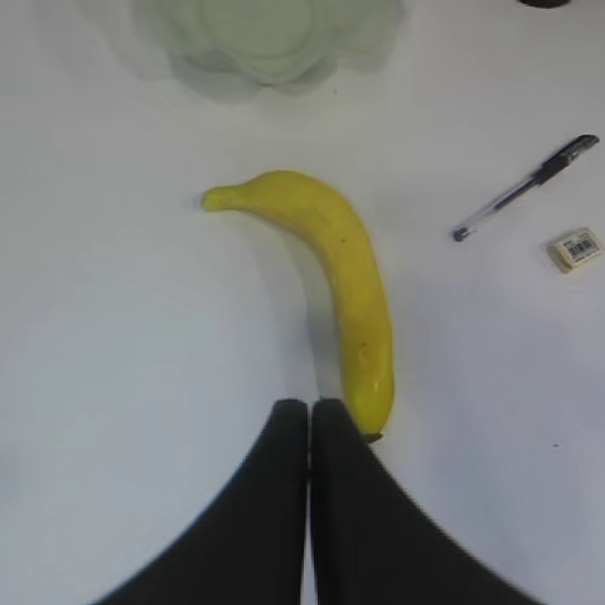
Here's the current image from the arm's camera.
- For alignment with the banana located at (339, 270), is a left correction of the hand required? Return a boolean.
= False
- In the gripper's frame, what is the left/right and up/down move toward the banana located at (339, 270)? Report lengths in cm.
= 2.2 right, 6.0 down
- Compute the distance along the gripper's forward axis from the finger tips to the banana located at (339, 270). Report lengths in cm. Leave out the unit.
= 26.5
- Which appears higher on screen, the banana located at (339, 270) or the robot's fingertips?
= The banana located at (339, 270)
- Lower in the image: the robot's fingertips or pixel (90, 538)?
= Pixel (90, 538)
